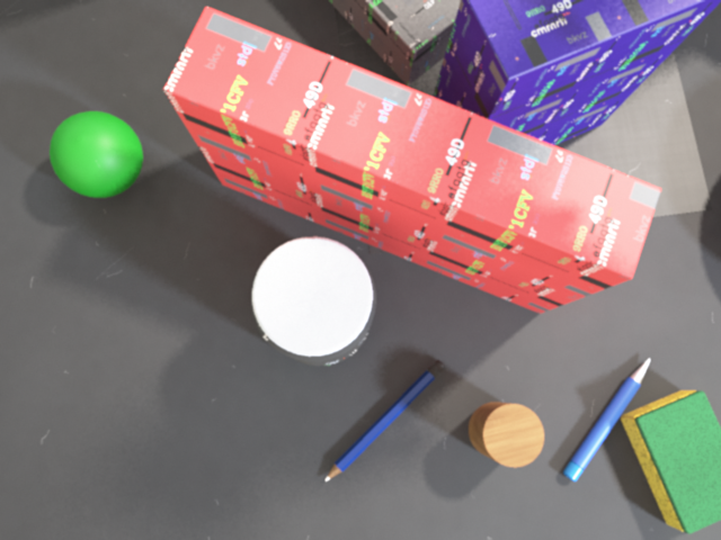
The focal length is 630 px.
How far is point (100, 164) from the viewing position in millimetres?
481

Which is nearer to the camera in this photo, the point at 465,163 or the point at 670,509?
the point at 465,163

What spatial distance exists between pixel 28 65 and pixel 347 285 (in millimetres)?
369

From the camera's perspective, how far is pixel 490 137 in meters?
0.366

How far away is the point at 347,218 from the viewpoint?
1.580ft

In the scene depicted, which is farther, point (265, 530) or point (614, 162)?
point (614, 162)

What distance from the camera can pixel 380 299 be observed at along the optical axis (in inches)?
20.72

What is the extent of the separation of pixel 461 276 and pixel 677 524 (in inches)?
9.96

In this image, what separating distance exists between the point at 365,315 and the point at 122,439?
0.784 ft

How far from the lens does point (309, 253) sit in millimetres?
408

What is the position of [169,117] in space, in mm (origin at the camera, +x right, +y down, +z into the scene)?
(-165, -132, 552)

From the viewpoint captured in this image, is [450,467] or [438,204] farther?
[450,467]

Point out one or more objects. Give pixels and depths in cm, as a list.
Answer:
- ball (96, 154): 47.8 cm
- box (406, 169): 36.2 cm
- sponge (687, 460): 47.5 cm
- pencil (386, 419): 50.0 cm

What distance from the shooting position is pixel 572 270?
38.2 cm

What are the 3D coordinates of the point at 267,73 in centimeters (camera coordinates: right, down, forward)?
(-5.4, -11.5, 37.1)

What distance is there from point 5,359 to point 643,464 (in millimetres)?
516

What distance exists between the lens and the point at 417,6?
0.511 meters

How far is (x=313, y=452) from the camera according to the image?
0.503m
